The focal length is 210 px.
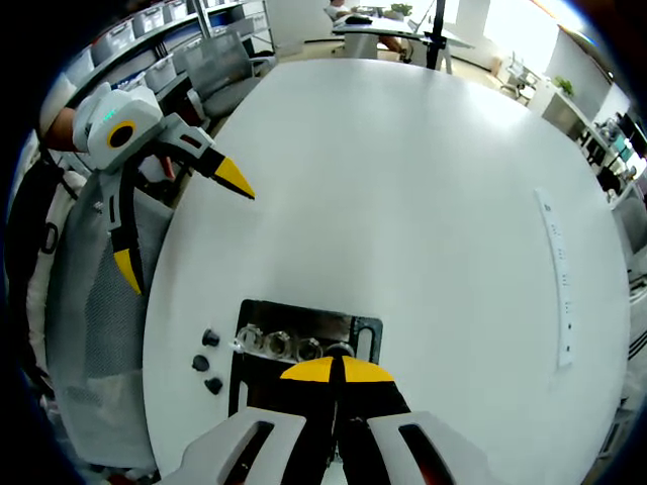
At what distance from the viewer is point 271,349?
142 millimetres

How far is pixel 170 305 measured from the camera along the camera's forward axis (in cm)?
20.6

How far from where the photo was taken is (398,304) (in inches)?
7.72

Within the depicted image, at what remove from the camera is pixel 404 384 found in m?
0.169

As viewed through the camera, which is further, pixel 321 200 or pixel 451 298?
pixel 321 200

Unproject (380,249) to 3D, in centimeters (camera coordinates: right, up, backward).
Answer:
(4.8, 0.8, -21.6)

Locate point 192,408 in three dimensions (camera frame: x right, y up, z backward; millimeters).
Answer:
(-164, -177, -162)

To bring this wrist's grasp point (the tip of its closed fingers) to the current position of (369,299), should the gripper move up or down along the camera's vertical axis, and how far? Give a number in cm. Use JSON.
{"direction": "up", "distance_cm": 2.1}

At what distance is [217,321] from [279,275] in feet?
0.284

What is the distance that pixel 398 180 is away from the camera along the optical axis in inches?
9.69

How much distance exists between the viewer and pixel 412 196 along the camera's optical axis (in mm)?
237

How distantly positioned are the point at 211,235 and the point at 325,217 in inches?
5.59

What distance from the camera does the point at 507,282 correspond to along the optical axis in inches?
7.62

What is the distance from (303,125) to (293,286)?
0.837 feet

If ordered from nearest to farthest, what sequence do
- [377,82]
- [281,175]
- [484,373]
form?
[484,373]
[281,175]
[377,82]

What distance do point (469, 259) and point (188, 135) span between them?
32.3 centimetres

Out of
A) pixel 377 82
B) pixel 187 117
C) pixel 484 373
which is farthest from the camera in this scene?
pixel 187 117

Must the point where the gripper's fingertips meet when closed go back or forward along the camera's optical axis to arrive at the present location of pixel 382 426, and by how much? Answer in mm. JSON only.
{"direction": "back", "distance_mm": 75}

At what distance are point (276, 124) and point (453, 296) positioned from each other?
1.178 feet

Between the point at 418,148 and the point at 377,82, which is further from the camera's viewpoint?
the point at 377,82

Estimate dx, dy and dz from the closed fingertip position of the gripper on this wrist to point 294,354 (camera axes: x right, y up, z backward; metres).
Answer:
(-0.032, -0.007, -0.014)

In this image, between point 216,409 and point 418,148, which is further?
point 418,148

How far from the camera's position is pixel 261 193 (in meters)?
0.250

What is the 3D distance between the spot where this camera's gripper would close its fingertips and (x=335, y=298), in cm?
7.9

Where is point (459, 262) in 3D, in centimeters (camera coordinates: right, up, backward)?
(13.7, -0.6, -20.6)

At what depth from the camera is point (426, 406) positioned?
6.23 inches

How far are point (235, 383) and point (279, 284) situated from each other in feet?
0.378
